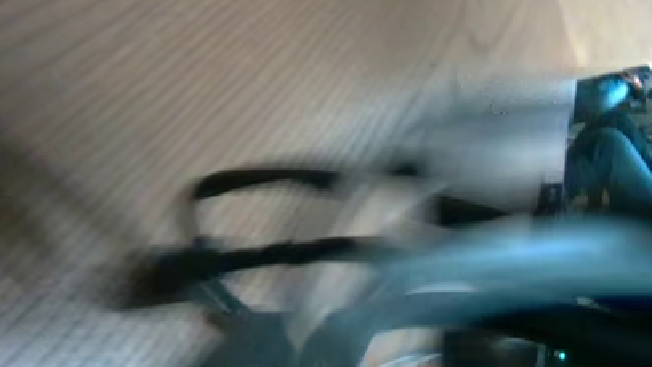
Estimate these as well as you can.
Input: Depth check: which is nearer the camera, the spot at (253, 260) or the spot at (303, 124)?
Output: spot at (253, 260)
Input: dist the spot at (191, 212) to the spot at (173, 120)? Measure in centimetres. Number only.
Output: 3.1
Input: From where the camera stands, is the spot at (335, 186) or the spot at (173, 120) closer?
Output: spot at (173, 120)
Input: how far is the spot at (253, 260) from the spot at (303, 124) in real life
Measure in centimetres. Number only.
Output: 6.6
